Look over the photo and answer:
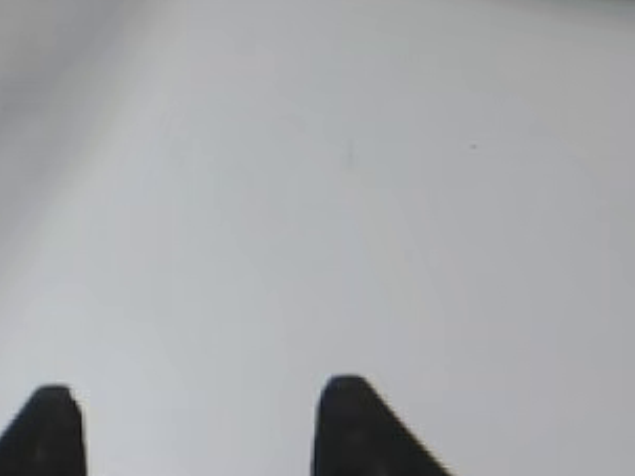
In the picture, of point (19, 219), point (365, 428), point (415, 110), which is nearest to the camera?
point (365, 428)

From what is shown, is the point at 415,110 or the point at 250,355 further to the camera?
the point at 415,110

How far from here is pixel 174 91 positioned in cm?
45.5

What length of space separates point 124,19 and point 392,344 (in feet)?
0.680

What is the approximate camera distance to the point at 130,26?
47.7cm

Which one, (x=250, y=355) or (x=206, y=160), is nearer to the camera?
(x=250, y=355)

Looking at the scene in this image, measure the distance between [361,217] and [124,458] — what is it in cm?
13.8

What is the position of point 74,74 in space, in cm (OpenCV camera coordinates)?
(-10.9, -7.4, 45.7)

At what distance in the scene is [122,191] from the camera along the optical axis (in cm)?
41.9

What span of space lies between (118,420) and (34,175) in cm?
12.0

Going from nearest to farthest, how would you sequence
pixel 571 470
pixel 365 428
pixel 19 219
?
pixel 365 428
pixel 571 470
pixel 19 219

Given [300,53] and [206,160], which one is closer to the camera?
[206,160]

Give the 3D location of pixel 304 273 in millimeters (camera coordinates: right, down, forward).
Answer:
(-5, 14, 401)

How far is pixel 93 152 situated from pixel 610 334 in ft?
0.715

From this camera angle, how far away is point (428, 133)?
44.9 cm

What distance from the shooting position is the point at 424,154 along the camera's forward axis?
0.442 metres

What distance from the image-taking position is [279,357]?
37.9 centimetres

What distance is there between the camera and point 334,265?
0.405 metres

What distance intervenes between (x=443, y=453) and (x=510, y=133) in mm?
155

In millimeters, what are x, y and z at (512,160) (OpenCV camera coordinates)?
(81, -32, 442)

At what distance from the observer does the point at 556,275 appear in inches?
16.10

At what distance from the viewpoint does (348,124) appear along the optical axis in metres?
0.449
